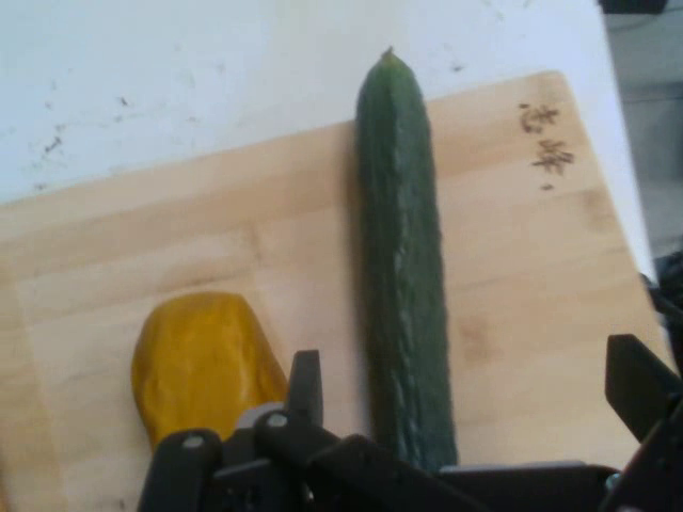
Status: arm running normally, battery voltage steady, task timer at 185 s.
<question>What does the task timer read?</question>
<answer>The task timer reads 185 s.</answer>
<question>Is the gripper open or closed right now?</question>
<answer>The gripper is open.</answer>
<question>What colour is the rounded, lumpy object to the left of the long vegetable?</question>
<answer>It is a brownish yellow.</answer>
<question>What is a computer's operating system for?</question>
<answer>It manages the computer's hardware and lets other programs run on it.</answer>
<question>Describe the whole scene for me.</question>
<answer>A wooden board with dark markings in one corner lies on a white surface that has some dark specks and scuffs. A long green cucumber and a rounded, yellowish object rest on the board. Black gripper parts reach in from the bottom of the view.</answer>
<question>Could you check if the surface at (475, 30) is closer to the camera than 80 centimeters? True or false?</question>
<answer>true</answer>
